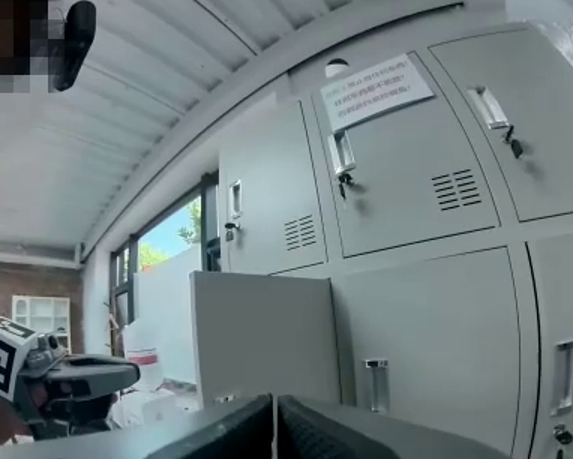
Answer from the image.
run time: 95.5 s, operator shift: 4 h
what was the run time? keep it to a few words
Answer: 95.5 s
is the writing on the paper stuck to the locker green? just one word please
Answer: red
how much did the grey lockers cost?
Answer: can't tell from the photo
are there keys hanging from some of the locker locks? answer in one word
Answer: yes
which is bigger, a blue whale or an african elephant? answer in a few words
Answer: a blue whale
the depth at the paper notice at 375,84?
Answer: 472 millimetres
